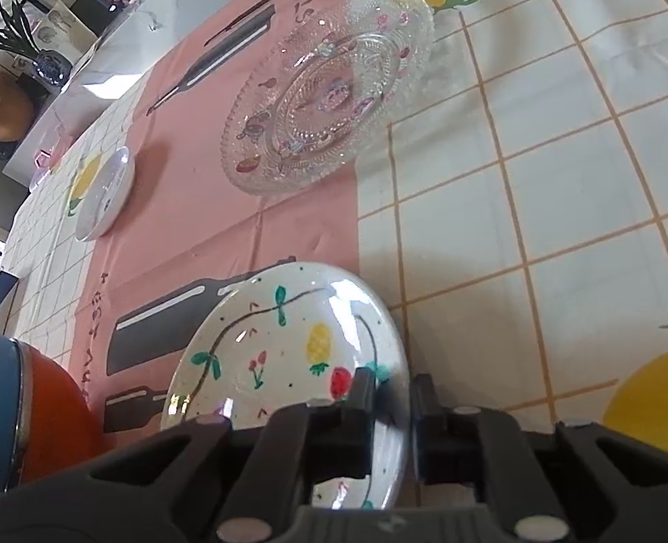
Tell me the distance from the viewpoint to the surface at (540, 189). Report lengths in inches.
around 6.9 in

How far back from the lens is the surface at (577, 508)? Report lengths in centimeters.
around 6.6 cm

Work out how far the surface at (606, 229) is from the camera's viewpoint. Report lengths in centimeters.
around 15.1 cm

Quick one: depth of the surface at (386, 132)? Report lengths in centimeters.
around 24.0 cm

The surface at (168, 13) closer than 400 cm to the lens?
yes

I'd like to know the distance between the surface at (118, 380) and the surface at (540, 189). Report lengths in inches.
around 10.9 in

